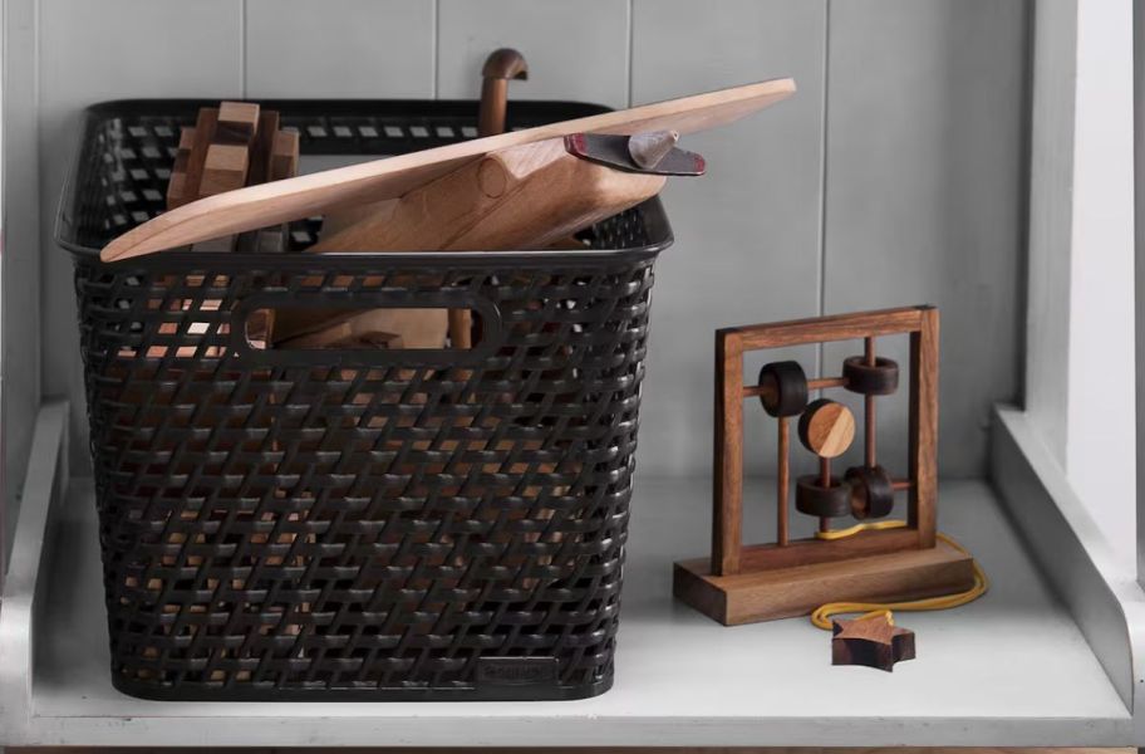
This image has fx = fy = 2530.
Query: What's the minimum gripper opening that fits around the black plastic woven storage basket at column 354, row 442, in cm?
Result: It's about 29 cm across.
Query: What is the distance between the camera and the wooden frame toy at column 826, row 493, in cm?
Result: It's about 124 cm away.
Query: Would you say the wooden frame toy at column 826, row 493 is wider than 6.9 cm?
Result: Yes
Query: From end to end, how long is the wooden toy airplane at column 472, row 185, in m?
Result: I make the wooden toy airplane at column 472, row 185 about 0.31 m.
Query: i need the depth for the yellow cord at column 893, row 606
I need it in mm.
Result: It's about 1234 mm away.
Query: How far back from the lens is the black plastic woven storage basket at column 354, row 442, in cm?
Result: 109 cm or so.
